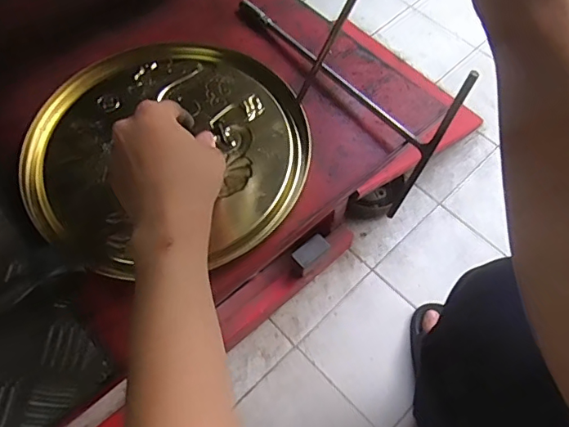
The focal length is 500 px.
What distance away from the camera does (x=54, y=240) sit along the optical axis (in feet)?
1.354

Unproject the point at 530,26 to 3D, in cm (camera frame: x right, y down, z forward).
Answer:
(11.3, -8.6, 23.2)

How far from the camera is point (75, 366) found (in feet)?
1.237

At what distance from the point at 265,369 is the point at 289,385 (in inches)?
1.88

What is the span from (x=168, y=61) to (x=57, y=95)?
114mm

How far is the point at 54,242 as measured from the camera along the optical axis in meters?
0.412

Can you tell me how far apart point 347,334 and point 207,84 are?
20.58 inches

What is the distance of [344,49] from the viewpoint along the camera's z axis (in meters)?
0.533

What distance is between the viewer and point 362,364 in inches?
32.73

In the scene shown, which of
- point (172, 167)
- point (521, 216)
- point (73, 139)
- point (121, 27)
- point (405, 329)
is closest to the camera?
point (521, 216)

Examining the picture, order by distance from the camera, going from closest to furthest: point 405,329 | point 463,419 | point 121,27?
1. point 463,419
2. point 121,27
3. point 405,329

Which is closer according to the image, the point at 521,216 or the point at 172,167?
the point at 521,216

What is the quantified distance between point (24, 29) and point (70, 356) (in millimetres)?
382

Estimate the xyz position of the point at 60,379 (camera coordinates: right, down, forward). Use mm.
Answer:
(-169, 125, 373)

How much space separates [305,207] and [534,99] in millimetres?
230

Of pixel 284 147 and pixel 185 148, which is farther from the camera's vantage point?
pixel 284 147

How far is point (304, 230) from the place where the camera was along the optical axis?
1.446 ft

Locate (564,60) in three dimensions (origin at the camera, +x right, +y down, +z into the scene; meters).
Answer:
(0.130, -0.071, 0.235)

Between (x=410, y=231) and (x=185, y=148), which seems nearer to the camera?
(x=185, y=148)

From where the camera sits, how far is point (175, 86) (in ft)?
1.629

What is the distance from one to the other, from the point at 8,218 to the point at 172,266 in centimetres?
23.5

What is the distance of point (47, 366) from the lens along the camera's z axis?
1.235 feet

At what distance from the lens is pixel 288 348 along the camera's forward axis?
842 millimetres
